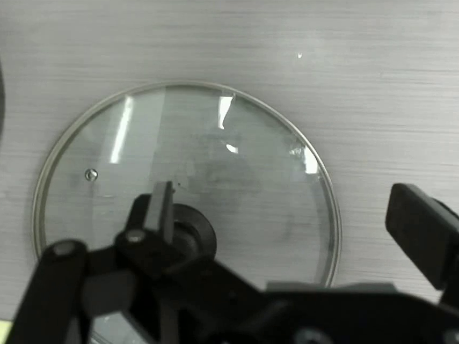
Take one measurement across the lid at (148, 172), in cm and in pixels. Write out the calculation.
Physical span ~ 24.2 cm
Endpoints: (48, 157), (335, 200)
Span in pixels = sqrt((335 - 48)**2 + (200 - 157)**2) = 290 px
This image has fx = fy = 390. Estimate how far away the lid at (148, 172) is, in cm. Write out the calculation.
Distance = focal length * physical span / span in pixels = 390 * 24.2 / 290 = 32.5 cm
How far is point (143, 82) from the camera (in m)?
0.32
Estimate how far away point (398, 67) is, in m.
0.30
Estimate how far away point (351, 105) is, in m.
0.31
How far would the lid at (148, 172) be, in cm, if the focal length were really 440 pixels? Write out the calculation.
Distance = focal length * physical span / span in pixels = 440 * 24.2 / 290 = 36.7 cm
